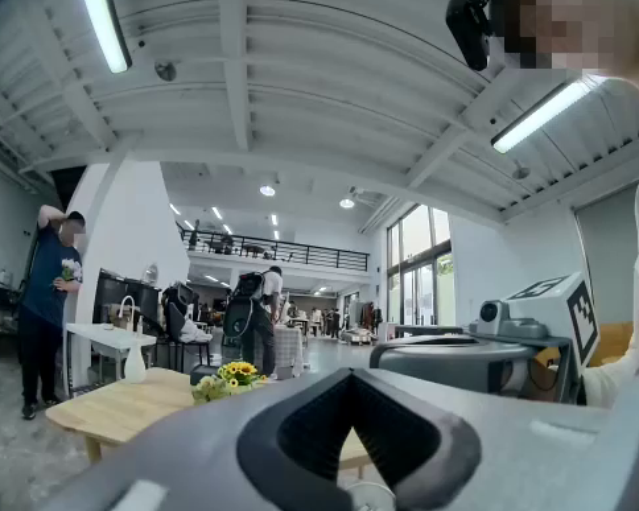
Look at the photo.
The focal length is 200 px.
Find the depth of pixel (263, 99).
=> 1.56 m.
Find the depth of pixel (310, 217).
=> 7.26 m.
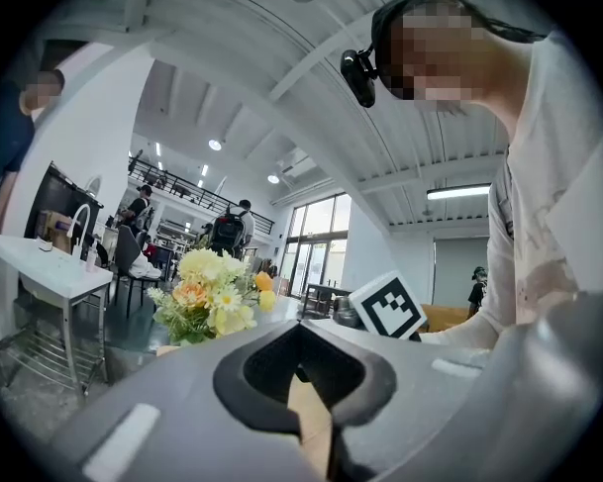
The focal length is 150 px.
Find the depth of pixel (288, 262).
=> 6.27 m.
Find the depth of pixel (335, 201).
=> 5.69 m.
